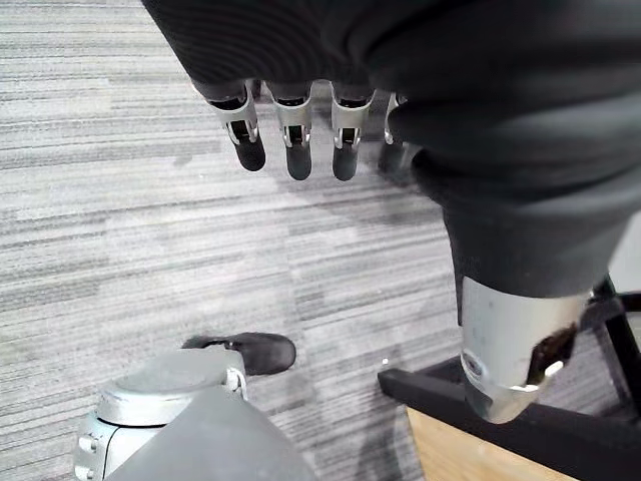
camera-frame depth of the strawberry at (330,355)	Can't see any strawberry.
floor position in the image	(121,229)
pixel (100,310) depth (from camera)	549 mm.
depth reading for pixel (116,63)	646 mm.
